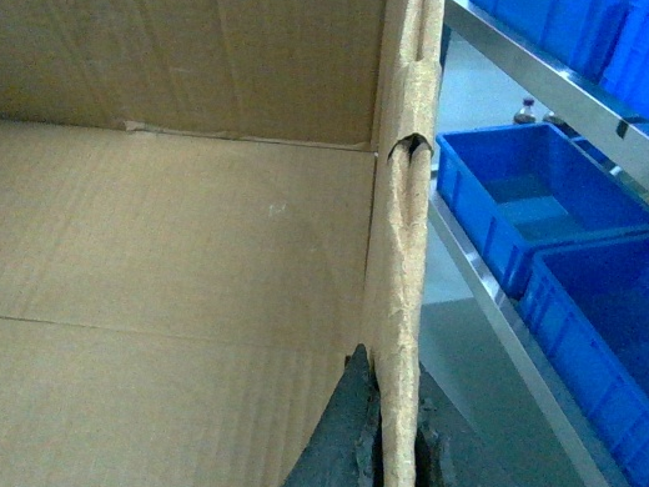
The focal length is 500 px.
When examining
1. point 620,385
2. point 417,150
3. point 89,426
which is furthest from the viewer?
point 620,385

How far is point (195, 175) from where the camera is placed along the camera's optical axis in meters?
0.32

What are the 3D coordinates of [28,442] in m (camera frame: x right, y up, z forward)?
(-0.141, -0.095, 0.241)

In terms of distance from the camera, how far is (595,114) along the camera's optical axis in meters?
0.76

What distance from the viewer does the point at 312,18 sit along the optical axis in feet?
0.82

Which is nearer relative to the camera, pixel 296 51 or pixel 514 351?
pixel 296 51

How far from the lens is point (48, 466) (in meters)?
0.23

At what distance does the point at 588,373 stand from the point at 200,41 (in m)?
0.82

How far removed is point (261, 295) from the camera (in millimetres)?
281

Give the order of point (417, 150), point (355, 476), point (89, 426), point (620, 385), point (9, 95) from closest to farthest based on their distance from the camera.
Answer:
point (355, 476), point (417, 150), point (89, 426), point (9, 95), point (620, 385)

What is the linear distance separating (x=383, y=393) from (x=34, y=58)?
32.2cm

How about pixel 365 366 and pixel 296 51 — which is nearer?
pixel 365 366

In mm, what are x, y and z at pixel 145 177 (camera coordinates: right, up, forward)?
(-115, 42, 325)

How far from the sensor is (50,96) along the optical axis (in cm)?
33.2

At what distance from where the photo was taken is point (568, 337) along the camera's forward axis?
0.87m

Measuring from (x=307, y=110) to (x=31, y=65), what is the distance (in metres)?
0.17

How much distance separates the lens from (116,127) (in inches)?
13.74

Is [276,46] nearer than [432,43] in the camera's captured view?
No

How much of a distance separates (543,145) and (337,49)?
931 millimetres

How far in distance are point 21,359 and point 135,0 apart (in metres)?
0.19

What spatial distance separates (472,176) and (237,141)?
2.457ft

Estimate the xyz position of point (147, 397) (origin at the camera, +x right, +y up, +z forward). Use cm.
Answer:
(-8.8, -7.7, 25.1)

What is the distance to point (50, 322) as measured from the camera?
27.4cm
